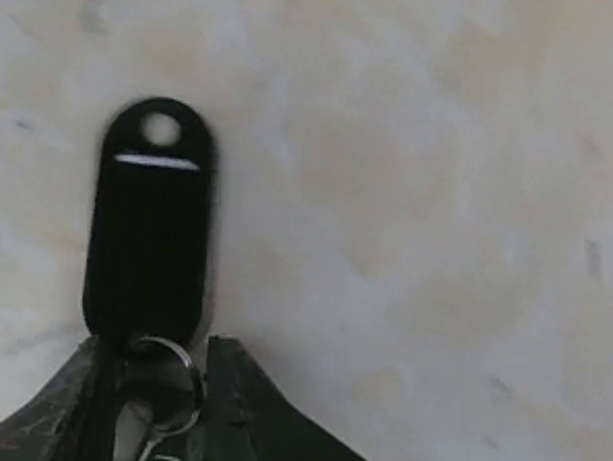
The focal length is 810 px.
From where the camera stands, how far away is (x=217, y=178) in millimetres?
152

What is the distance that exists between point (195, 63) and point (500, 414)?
88 mm

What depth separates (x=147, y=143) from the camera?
14.9 cm

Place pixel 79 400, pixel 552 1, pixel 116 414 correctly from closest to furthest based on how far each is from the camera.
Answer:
pixel 79 400 < pixel 116 414 < pixel 552 1

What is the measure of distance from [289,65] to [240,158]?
0.020 meters

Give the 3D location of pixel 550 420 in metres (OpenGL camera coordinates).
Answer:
(0.046, -0.036, -0.162)

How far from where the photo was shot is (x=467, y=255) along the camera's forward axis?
0.159m

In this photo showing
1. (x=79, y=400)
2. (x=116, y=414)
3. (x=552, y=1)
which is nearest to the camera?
(x=79, y=400)

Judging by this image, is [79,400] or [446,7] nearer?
[79,400]

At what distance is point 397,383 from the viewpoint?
0.157m

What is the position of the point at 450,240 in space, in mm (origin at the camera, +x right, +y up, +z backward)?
(27, -2, -159)

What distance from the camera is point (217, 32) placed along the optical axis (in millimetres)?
152

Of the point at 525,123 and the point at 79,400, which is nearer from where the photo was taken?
the point at 79,400

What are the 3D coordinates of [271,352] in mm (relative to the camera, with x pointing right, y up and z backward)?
(-7, -23, -153)

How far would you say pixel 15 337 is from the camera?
145mm

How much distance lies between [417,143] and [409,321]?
0.110ft

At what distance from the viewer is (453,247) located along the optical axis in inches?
6.26

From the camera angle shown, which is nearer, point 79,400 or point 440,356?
point 79,400

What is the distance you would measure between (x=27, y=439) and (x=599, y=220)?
0.384ft

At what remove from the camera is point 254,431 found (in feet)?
0.318

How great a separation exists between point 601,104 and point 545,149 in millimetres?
14

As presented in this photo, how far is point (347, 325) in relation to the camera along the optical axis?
0.156m

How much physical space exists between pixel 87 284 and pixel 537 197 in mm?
87
